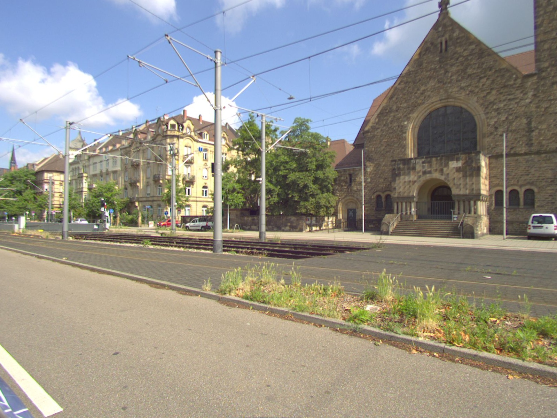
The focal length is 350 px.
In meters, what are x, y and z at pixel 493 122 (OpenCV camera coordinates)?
(18.89, -7.40, 31.17)

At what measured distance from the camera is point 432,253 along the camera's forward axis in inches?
515

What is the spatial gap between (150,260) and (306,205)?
2561cm

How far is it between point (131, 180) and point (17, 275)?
67207mm

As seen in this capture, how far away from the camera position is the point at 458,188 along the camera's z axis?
2951 cm

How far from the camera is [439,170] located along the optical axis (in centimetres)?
3045

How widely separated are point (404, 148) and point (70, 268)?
33361 mm

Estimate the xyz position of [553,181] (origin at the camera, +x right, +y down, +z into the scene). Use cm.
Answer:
(2197, -215, 2847)

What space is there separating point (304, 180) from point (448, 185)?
44.0ft

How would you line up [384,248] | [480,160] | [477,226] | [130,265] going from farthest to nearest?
[480,160], [477,226], [384,248], [130,265]

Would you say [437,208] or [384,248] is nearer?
[384,248]

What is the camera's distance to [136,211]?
58.8 metres

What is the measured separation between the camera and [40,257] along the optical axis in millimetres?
11527

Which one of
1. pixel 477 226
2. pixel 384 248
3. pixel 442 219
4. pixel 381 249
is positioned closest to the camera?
pixel 381 249

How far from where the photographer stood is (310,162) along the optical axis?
3641 centimetres

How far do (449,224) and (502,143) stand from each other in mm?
8635

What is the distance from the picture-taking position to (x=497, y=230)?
101 ft

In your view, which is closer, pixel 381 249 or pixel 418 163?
pixel 381 249

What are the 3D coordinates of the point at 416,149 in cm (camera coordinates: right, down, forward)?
(1410, -592, 3592)

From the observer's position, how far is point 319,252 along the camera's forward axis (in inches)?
595

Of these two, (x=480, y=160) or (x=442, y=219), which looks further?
(x=442, y=219)

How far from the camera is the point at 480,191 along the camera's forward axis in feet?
93.5

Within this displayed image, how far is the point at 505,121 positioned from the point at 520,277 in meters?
28.7
